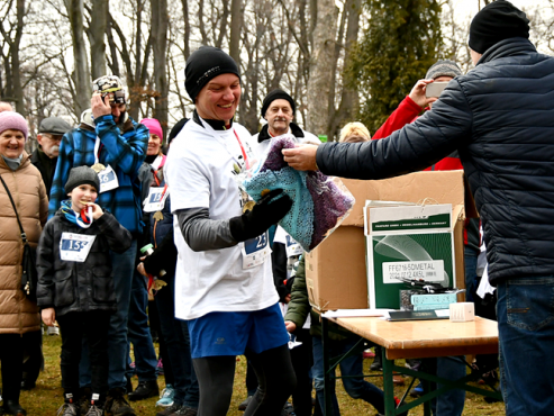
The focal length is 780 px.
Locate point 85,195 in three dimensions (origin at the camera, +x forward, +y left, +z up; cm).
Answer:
(567, 136, 9)

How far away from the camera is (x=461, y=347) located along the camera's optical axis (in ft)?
10.4

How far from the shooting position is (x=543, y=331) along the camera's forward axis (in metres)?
2.50

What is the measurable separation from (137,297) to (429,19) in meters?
8.93

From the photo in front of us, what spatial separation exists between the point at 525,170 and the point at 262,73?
33.2 metres

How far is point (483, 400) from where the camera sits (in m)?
6.00

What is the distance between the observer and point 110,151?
235 inches

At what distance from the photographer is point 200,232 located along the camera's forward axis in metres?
3.03

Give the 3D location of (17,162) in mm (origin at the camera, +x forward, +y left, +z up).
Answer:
(6051, 1957, 343)

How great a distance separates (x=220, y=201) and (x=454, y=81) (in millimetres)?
1169

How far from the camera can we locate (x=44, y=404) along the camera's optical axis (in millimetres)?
6397

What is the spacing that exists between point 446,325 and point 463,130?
1154mm

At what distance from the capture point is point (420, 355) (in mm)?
3093

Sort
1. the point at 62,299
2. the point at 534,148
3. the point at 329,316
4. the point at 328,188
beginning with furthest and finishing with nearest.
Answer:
1. the point at 62,299
2. the point at 329,316
3. the point at 328,188
4. the point at 534,148

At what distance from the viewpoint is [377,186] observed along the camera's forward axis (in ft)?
13.3

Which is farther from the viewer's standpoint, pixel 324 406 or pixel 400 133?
pixel 324 406

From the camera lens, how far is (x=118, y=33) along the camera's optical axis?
93.4ft

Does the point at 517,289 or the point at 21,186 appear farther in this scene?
the point at 21,186

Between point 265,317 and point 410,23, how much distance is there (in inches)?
434

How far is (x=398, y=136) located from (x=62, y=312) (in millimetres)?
3654

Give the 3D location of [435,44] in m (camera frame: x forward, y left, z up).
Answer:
(13.82, -2.83, 2.93)

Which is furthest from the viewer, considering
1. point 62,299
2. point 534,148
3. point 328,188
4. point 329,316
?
point 62,299

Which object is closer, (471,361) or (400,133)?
(400,133)
